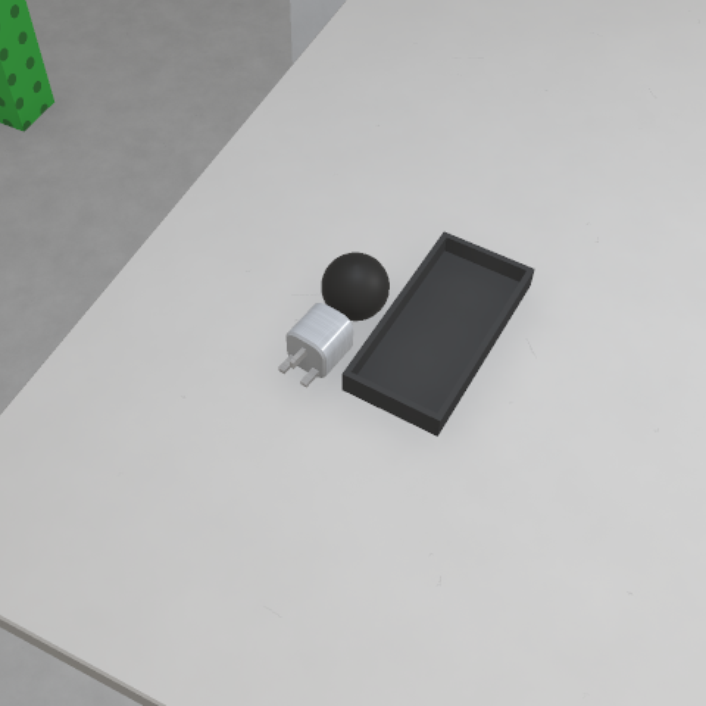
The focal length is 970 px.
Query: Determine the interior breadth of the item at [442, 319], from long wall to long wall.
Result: 8 centimetres
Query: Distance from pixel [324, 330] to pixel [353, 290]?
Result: 4 centimetres
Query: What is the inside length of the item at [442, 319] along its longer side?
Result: 17 centimetres
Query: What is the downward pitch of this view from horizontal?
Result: 54 degrees
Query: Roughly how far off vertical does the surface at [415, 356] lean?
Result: 90 degrees
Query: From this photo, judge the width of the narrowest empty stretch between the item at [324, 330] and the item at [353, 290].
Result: 1 centimetre
